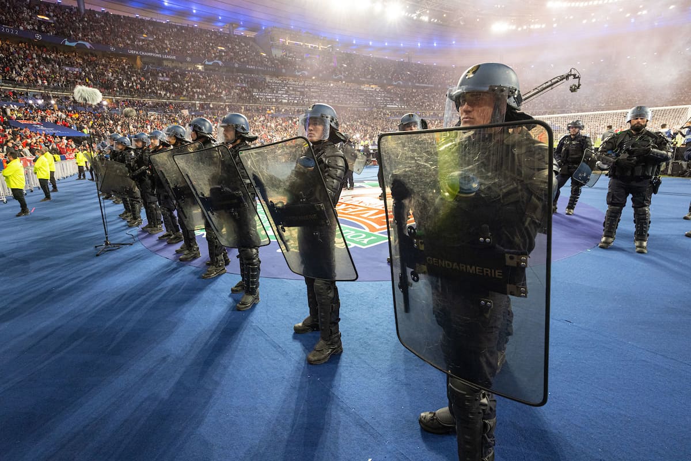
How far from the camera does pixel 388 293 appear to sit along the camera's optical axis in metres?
3.69

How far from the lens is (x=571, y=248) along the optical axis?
4824 millimetres

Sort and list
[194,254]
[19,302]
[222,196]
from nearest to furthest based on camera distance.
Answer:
[222,196] → [19,302] → [194,254]

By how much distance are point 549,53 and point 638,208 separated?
5053 centimetres

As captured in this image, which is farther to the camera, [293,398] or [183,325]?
[183,325]

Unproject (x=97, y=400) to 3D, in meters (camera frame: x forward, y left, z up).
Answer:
(2.24, 1.71, -1.18)

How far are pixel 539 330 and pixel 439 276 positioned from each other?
0.34 metres

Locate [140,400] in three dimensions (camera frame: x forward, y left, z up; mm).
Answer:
(2230, 1413, -1168)

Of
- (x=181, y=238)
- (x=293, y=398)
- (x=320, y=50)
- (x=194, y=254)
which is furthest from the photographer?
(x=320, y=50)

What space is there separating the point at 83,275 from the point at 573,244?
736 centimetres

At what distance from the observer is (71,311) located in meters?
3.59

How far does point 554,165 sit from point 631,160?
4.85m

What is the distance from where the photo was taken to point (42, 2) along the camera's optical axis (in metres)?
25.8

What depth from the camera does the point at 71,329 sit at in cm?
321

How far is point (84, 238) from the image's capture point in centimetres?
670

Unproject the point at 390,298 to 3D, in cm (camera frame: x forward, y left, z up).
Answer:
(357, -49, -75)

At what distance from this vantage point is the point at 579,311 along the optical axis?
3084 mm

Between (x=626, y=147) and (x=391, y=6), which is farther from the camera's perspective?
(x=391, y=6)

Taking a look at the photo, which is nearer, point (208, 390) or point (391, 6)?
point (208, 390)

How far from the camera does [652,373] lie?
2203 millimetres

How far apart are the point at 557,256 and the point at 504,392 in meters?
4.14

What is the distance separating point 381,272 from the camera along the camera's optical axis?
425 cm

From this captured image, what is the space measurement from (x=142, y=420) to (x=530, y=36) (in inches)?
2081
